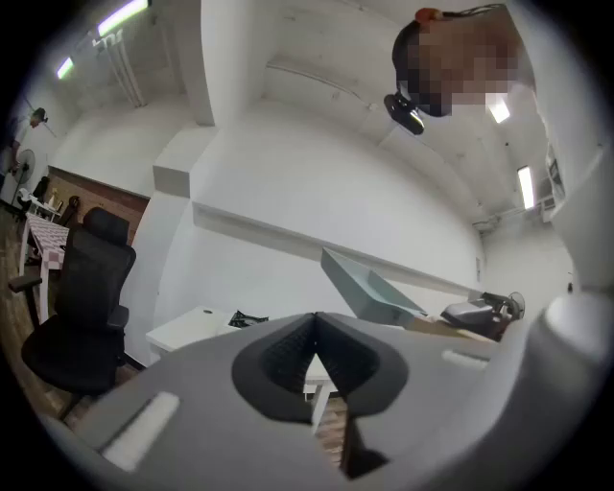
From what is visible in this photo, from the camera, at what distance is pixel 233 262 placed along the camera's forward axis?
107.4cm

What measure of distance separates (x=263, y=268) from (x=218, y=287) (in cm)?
39.0

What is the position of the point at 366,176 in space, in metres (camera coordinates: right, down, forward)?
(0.609, -0.720, 1.389)

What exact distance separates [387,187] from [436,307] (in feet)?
6.107

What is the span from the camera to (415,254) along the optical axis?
1391mm

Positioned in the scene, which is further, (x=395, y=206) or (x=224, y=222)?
(x=395, y=206)

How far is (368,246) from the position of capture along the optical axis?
1233 mm

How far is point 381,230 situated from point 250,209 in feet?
3.846

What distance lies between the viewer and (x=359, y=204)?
128.8 centimetres

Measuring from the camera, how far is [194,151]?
80.9cm

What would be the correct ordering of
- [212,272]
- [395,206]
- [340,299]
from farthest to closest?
[395,206], [340,299], [212,272]

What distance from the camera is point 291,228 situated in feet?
3.549

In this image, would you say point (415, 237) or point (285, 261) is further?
point (415, 237)

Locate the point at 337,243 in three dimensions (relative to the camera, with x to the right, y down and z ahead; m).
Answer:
(0.235, -0.015, 1.159)

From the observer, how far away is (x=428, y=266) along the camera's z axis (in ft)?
4.695

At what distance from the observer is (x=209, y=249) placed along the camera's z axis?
3.397ft

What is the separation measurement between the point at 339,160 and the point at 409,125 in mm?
1295

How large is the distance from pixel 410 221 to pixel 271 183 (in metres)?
1.527

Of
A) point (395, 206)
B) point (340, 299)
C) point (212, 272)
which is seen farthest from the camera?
point (395, 206)

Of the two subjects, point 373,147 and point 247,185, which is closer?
point 247,185

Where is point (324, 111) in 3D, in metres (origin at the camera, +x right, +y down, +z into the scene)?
(0.200, -1.620, 1.383)

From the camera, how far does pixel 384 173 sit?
1485 mm

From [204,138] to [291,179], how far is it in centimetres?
80.0
